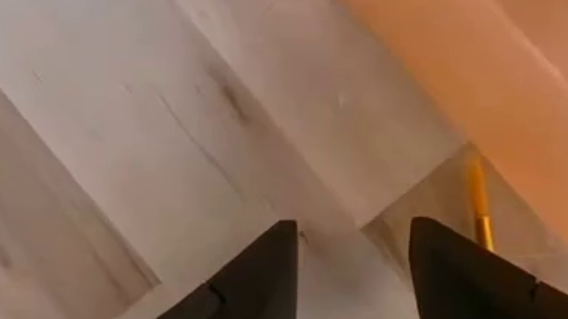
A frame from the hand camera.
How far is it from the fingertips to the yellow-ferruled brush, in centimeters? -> 3.0 centimetres
